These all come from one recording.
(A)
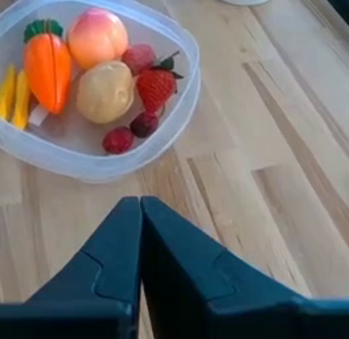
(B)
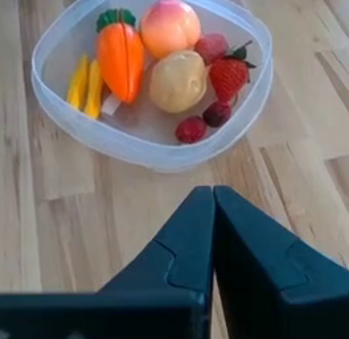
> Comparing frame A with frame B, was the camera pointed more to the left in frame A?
no
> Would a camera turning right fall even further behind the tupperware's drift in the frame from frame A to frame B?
no
